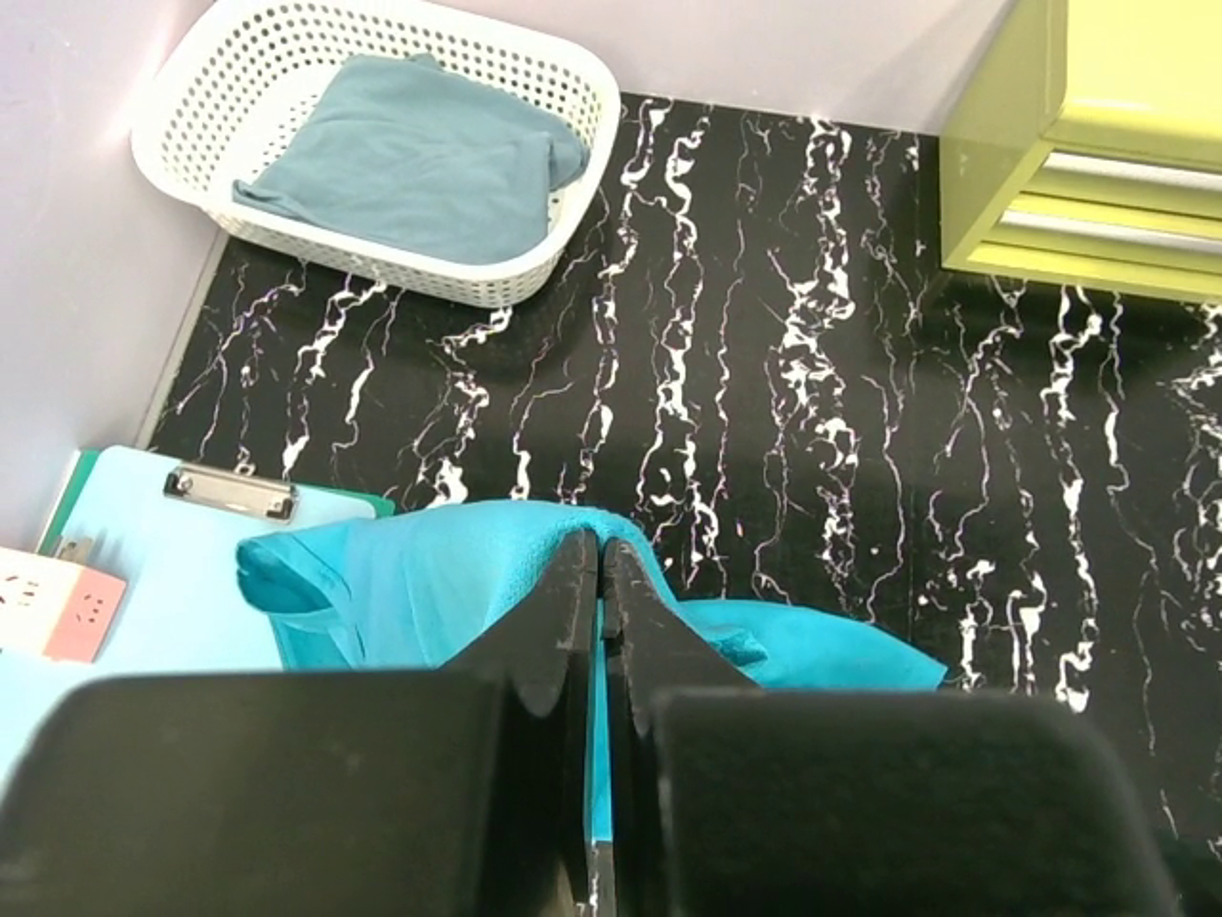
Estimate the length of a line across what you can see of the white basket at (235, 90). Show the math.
Physical size ≈ 36.0 cm
Edge pixels: (159, 72), (593, 195)
Size in the image = √((593 - 159)² + (195 - 72)²) = 451 px
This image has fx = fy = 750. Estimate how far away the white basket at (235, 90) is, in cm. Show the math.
Depth = focal length · physical size / size in the image = 750 · 36.0 / 451 = 59.9 cm
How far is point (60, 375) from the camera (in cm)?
53.0
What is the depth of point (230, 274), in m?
0.622
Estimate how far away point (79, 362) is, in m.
0.544
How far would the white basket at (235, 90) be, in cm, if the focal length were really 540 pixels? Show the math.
Depth = focal length · physical size / size in the image = 540 · 36.0 / 451 = 43.1 cm
